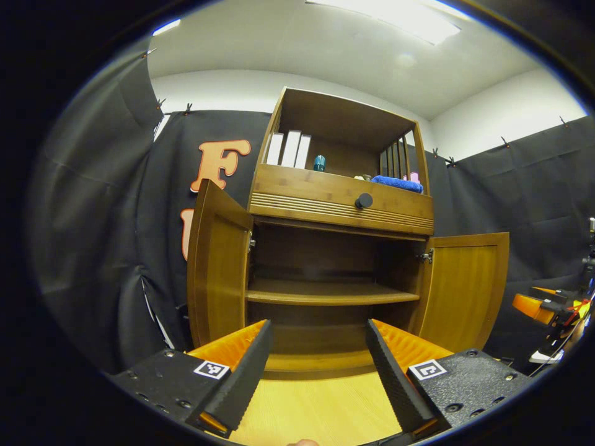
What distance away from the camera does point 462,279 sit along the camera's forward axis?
0.374m

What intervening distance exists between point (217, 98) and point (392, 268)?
1463 millimetres

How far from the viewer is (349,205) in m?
0.515

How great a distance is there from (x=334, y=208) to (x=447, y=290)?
1.414ft

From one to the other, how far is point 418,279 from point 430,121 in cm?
234.4

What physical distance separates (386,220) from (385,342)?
0.479m

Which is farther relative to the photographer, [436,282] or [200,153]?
[200,153]

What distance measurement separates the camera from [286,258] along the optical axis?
832 millimetres

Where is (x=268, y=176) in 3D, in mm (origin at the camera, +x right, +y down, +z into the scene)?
(-77, -138, 503)

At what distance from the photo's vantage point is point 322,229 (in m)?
0.506

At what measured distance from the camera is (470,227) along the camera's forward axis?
3.035 feet

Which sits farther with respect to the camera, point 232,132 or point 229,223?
point 232,132

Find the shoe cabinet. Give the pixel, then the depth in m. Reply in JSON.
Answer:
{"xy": [339, 204], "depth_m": 0.512}

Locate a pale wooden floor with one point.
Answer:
[323,402]

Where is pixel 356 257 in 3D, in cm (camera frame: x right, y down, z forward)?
(26.9, 17.9, 86.3)

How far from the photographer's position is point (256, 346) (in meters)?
0.099

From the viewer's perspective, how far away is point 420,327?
1.552 ft

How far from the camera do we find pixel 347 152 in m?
0.962

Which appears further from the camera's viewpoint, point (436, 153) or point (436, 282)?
point (436, 153)
